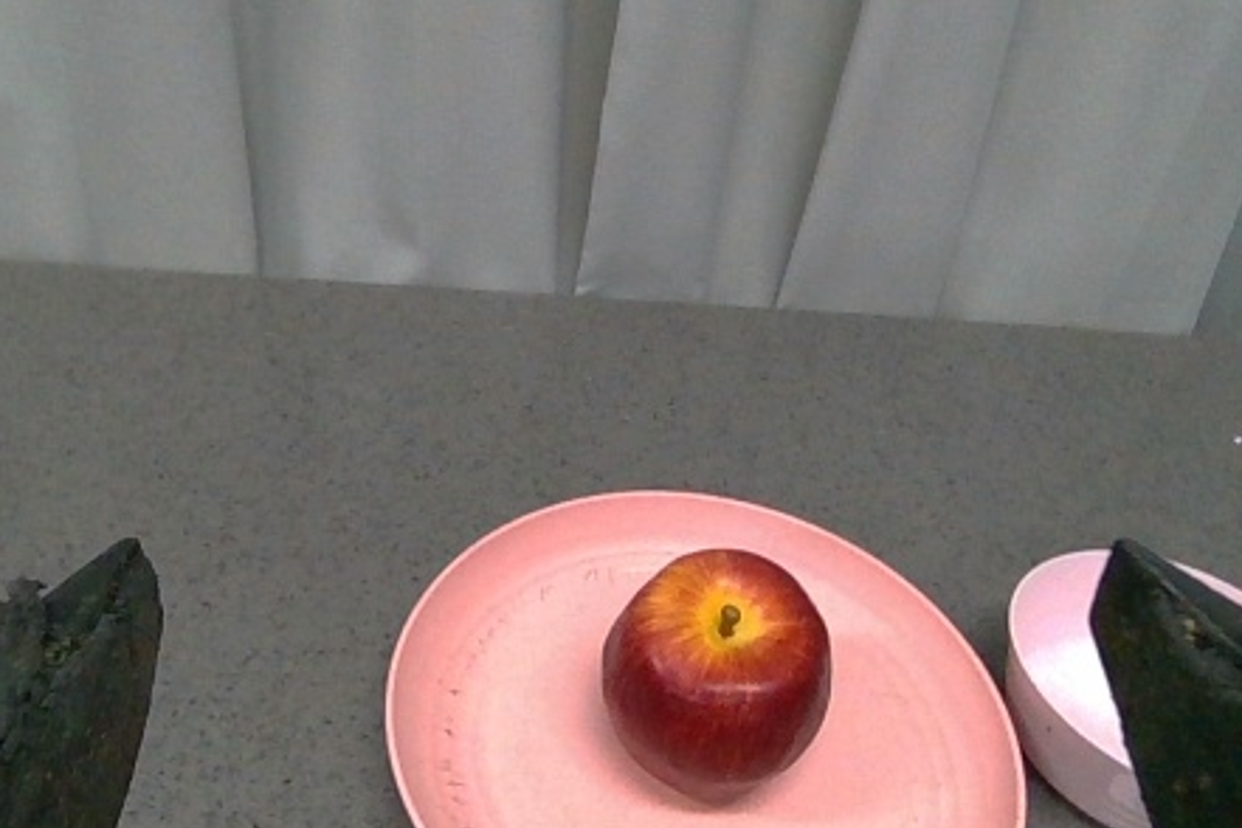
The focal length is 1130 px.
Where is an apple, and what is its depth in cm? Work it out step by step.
Pixel: (716, 657)
Edge pixels: (634, 758), (803, 589)
Size in the image = sqrt((803 - 634)^2 + (758 - 589)^2) = 239 px
Actual size ≈ 8.2 cm
Depth = focal length * actual size / size in the image = 1130 * 8.2 / 239 = 38.8 cm
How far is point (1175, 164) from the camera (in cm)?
65.2
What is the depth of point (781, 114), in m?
0.64
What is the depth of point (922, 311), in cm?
71.7
